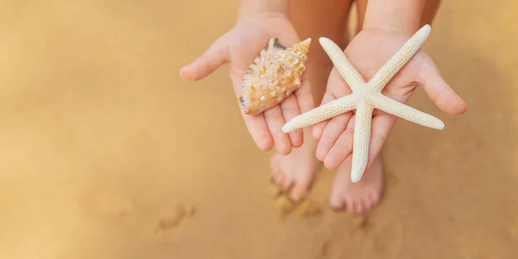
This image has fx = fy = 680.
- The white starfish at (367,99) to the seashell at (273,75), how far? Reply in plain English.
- Best guess: 3.1 inches.
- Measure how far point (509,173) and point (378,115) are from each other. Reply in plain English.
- It comes to 8.5 inches.
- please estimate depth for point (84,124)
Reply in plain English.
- 28.5 inches or so.
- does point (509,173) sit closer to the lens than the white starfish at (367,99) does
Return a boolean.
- False
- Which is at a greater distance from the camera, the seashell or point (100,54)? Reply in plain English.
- Point (100,54) sits farther back.
